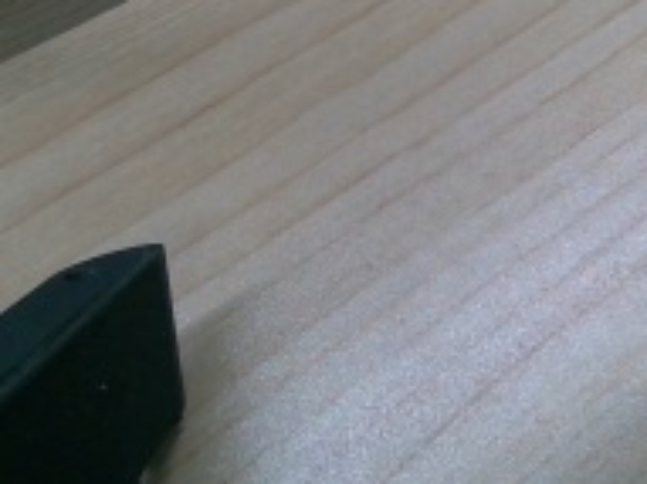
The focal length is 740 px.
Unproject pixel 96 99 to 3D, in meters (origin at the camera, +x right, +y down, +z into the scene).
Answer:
(-0.046, -0.030, 0.161)

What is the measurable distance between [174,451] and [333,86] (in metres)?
0.077

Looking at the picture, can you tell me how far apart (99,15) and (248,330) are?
0.086 metres

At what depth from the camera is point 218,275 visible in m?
0.137

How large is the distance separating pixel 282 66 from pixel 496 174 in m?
0.052

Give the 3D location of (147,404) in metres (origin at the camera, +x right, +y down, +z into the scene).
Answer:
(-0.020, 0.019, 0.091)

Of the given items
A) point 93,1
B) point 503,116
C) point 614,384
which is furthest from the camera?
point 93,1

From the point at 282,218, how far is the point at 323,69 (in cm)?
3.6

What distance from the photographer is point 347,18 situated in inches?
6.35

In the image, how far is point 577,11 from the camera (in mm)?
152

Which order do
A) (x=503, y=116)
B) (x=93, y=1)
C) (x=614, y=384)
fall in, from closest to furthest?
(x=614, y=384)
(x=503, y=116)
(x=93, y=1)

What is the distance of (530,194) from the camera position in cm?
13.3

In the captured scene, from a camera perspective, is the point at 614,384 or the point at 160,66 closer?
the point at 614,384

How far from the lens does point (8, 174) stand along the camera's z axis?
15.6 centimetres

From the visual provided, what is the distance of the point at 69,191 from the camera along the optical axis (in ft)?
0.496

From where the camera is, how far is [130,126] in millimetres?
156

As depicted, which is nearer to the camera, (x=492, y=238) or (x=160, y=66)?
(x=492, y=238)

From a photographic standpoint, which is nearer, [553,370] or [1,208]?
[553,370]

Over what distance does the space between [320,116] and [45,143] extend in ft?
0.181

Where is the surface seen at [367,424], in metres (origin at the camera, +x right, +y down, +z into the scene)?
(0.007, 0.029, 0.119)

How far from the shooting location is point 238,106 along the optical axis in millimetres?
155

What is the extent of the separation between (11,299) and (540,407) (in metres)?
0.094

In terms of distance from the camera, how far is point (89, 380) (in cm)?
7.9
